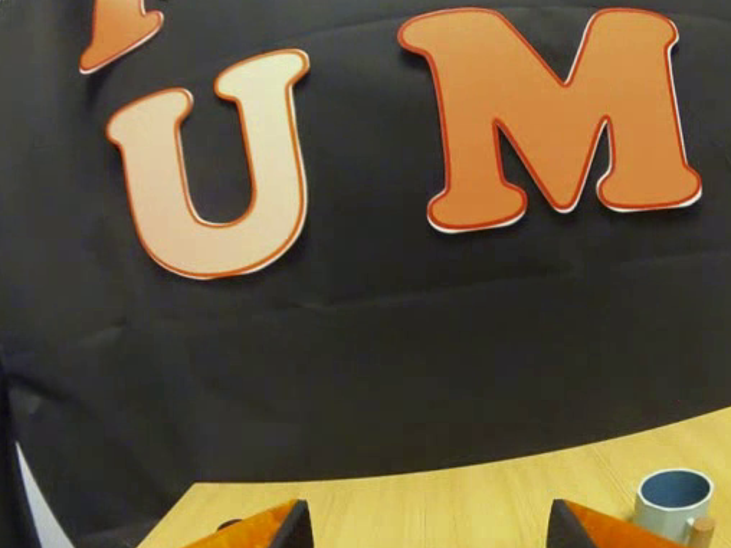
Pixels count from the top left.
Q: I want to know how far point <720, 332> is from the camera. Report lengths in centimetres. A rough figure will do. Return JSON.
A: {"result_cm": 57}
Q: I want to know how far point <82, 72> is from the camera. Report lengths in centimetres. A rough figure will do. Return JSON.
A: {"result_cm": 57}
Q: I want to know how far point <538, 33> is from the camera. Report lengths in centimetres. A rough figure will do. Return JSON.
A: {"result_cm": 50}
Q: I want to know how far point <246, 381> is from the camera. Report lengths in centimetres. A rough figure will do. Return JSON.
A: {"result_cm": 64}
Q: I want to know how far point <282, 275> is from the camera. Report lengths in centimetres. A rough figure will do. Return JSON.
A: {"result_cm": 60}
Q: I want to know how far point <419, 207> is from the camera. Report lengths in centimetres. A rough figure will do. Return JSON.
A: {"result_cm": 57}
